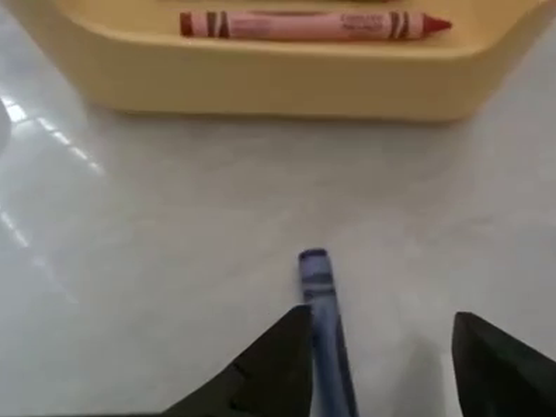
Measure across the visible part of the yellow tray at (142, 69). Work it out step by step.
True size ≈ 13.1 cm
Opposite edges: (52, 60), (517, 60)
Size in pixels = 517 - 52 = 465 px
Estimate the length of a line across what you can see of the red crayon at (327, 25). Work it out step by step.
True size ≈ 9.1 cm
Opposite edges: (181, 25), (451, 25)
Size in pixels = 451 - 181 = 270 px
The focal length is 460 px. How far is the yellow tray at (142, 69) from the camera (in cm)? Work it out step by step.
Depth = focal length × true size / size in pixels = 460 × 13.1 / 465 = 13.0 cm
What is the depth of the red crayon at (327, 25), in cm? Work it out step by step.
Depth = focal length × true size / size in pixels = 460 × 9.1 / 270 = 15.5 cm
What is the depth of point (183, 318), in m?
0.123
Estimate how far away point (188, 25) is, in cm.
14.3
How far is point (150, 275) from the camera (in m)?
0.127
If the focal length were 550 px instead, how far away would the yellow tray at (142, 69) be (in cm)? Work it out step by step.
Depth = focal length × true size / size in pixels = 550 × 13.1 / 465 = 15.5 cm
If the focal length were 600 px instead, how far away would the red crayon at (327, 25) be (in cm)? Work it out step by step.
Depth = focal length × true size / size in pixels = 600 × 9.1 / 270 = 20.2 cm
